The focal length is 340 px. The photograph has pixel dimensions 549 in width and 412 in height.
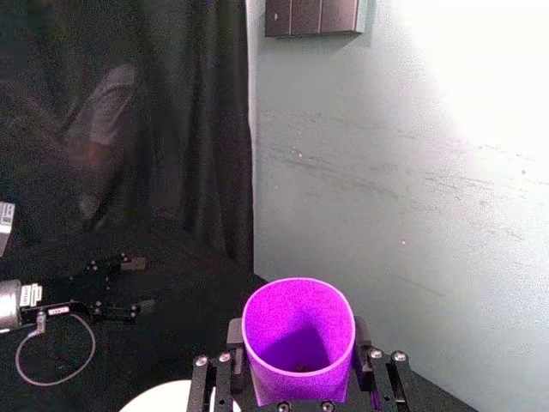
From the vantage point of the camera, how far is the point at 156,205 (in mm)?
939

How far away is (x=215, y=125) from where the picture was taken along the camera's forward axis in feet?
3.048

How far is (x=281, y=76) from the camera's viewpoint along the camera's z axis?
88.2 centimetres

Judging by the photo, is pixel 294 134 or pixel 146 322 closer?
pixel 146 322

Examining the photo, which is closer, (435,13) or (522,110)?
(522,110)

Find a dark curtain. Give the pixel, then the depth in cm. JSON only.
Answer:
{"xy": [129, 130], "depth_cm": 83.3}

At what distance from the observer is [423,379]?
461mm

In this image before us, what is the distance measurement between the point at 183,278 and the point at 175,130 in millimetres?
419

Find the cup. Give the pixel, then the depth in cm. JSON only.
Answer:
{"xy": [297, 338], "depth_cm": 16.5}

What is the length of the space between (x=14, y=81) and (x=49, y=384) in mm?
591

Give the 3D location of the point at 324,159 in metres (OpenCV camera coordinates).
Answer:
(0.127, -0.119, 0.848)

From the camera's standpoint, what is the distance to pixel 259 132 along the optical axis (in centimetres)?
99.0

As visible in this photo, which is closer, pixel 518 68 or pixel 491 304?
pixel 518 68

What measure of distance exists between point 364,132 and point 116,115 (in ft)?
1.921

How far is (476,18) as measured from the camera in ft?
1.831

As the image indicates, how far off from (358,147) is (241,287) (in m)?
0.408

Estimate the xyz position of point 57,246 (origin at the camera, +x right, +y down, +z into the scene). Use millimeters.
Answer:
(-497, 92, 771)

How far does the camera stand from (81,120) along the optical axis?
2.523ft

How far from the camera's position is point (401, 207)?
0.734 metres
